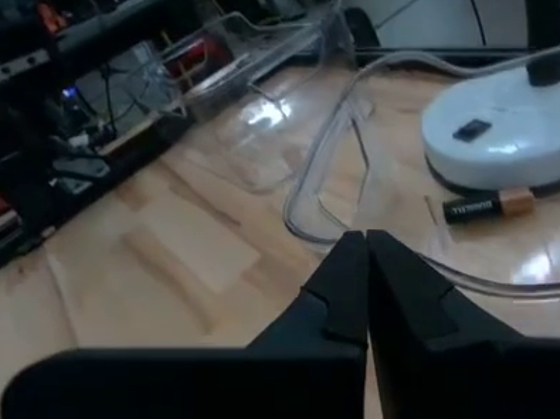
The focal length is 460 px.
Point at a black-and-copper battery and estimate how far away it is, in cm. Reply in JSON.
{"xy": [509, 203], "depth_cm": 26.1}
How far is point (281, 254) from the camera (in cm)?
32.4
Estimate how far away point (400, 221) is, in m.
0.301
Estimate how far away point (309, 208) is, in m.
0.356
